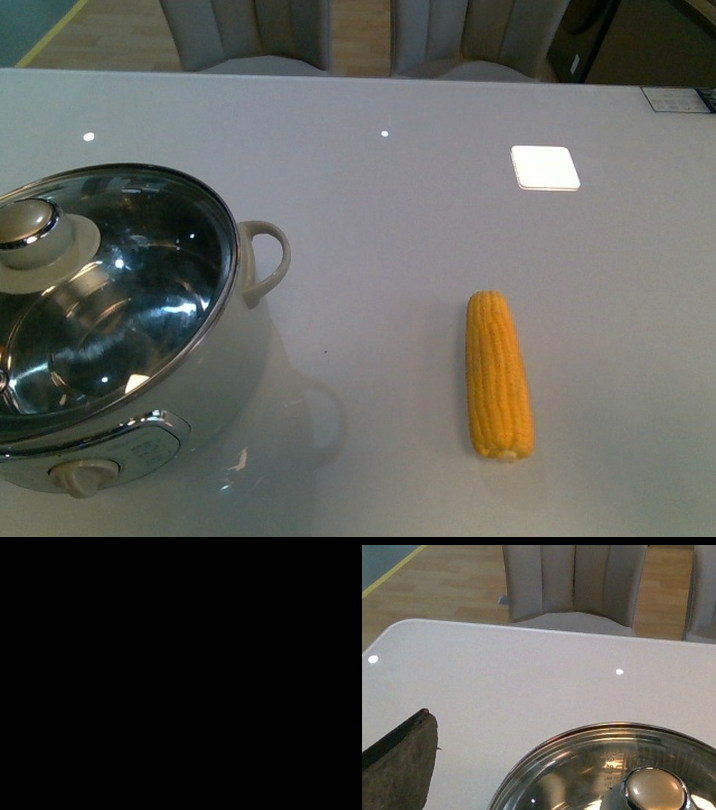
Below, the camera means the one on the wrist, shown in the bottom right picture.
The lid knob @ (654, 796): lateral and vertical shift needed to align the TCP?

5 cm to the right, then 15 cm down

Advance the TCP 4 cm along its approach direction: would it remain short of the lid knob @ (654, 796)?

yep

